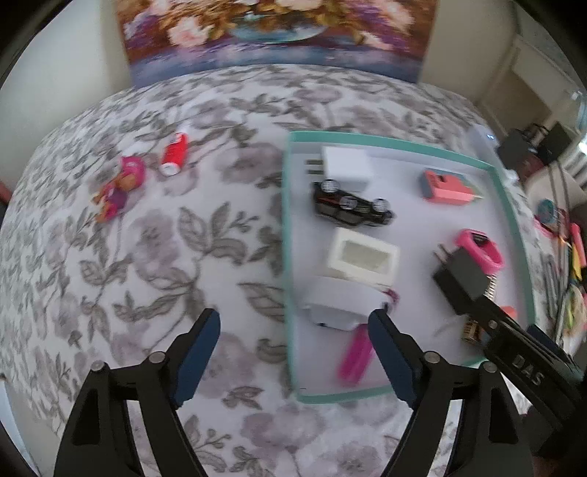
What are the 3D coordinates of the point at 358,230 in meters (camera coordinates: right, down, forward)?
(0.059, -0.019, 0.194)

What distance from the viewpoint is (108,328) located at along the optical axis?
0.159 meters

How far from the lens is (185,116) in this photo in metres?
0.250

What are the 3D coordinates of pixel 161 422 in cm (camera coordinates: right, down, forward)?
(-3.6, 4.6, 4.1)

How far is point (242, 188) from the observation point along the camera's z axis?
210 millimetres

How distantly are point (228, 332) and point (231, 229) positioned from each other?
9.0 centimetres

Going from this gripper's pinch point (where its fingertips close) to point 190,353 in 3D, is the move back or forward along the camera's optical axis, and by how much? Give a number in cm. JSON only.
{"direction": "back", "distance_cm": 5.8}

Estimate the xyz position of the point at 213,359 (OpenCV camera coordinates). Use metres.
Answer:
(-0.064, 0.086, 0.159)

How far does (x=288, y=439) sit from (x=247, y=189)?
22.9 cm

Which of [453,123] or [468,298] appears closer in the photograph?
[468,298]

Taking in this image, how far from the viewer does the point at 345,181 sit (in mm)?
190

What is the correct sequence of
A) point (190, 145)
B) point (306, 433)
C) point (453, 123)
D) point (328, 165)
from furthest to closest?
point (453, 123) > point (190, 145) > point (328, 165) > point (306, 433)

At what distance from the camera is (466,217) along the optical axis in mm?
205

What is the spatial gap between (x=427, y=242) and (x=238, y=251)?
0.587ft

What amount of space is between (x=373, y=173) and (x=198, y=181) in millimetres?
183

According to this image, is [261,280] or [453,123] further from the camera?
[453,123]

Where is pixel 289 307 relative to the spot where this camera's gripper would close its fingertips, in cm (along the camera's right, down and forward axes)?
(-0.2, 0.3, 1.8)

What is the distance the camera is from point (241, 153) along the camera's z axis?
224 mm

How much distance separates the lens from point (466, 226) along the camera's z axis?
0.661 ft

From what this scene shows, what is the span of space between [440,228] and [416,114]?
0.208 metres

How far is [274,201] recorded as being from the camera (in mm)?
206

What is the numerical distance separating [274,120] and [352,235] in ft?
0.599

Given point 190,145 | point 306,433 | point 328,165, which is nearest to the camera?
point 306,433

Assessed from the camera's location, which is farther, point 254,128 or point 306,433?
point 254,128

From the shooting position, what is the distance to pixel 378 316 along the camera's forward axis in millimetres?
101

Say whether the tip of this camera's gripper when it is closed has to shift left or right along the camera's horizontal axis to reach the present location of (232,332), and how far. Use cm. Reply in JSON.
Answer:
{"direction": "left", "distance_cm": 4.7}

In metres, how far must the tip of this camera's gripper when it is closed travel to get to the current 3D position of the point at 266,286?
0.055
